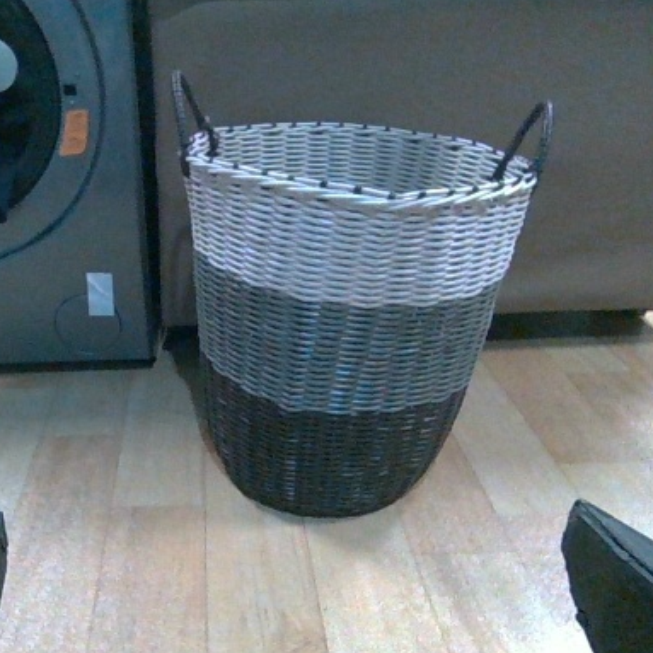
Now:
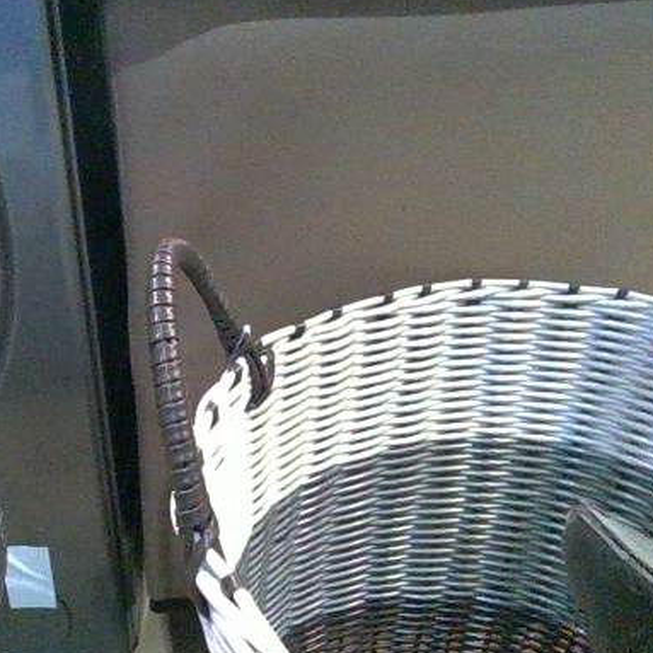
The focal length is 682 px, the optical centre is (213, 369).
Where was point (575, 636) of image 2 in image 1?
on the gripper
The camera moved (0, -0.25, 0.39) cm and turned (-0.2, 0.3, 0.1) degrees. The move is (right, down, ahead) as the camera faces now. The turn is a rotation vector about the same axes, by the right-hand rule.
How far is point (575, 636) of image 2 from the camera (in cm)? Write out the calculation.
Match in image 1: it moves with the camera, so can't triangulate
Estimated depth ≈ 9.1 cm
